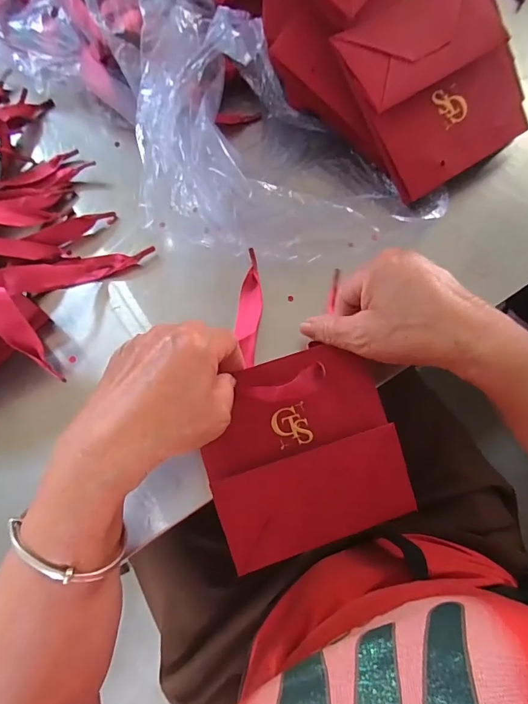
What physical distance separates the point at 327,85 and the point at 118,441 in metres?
0.335

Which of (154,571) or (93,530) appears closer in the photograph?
(93,530)

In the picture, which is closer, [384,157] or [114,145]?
[384,157]

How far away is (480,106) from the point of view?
14.37 inches

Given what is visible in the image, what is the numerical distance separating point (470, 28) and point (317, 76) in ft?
0.435

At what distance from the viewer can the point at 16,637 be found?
21.9 centimetres

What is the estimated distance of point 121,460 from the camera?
0.675 ft

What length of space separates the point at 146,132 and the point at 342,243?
181 mm

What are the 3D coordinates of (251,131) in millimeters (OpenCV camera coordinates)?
(-11, -208, 408)

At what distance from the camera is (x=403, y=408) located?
434mm

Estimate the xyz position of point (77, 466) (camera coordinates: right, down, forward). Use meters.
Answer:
(-0.095, 0.059, 0.208)

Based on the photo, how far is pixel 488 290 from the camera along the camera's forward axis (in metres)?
0.344

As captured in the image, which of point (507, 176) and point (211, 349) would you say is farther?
point (507, 176)

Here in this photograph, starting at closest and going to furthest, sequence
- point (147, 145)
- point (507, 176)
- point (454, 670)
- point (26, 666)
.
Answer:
point (454, 670)
point (26, 666)
point (147, 145)
point (507, 176)

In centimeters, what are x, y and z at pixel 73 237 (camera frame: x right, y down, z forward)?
(-16.7, -9.9, 37.5)

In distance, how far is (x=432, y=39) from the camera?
352 millimetres

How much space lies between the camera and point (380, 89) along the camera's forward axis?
340 millimetres

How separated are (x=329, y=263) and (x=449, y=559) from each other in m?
0.286

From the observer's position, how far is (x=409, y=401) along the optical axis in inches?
17.24

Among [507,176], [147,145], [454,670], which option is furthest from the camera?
[507,176]

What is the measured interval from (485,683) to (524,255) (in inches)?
12.60

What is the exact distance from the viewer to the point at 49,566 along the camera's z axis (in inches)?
8.36

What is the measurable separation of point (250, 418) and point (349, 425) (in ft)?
0.246
